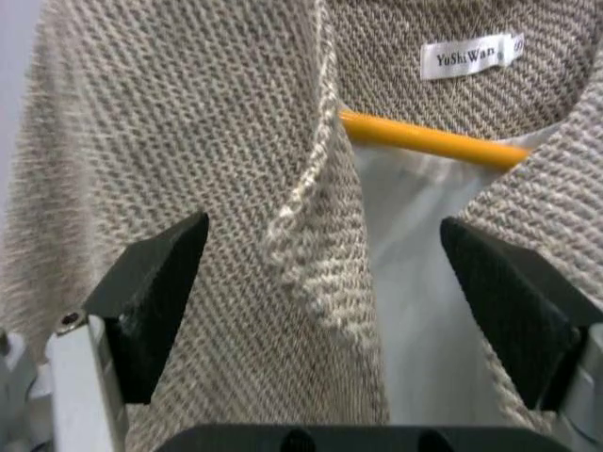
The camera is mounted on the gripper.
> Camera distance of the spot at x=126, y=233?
13.1 cm
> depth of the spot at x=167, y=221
13.4 cm
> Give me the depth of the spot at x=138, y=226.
13.1 cm
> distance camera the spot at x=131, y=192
13.2 cm
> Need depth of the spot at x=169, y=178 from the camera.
13.3 cm
